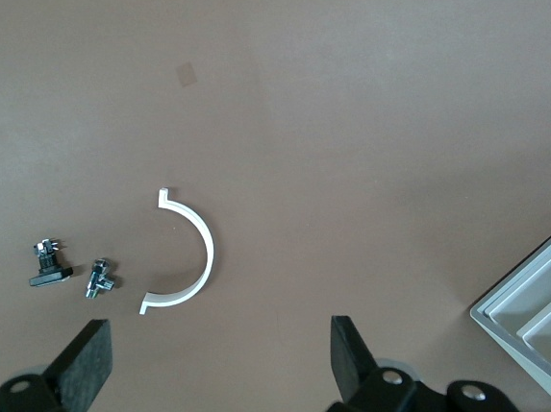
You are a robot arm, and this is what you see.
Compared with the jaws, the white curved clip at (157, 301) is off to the left.
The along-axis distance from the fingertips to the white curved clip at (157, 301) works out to 38.3 cm.
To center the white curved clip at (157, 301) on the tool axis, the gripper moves 12.4 cm to the left and 14.6 cm down.
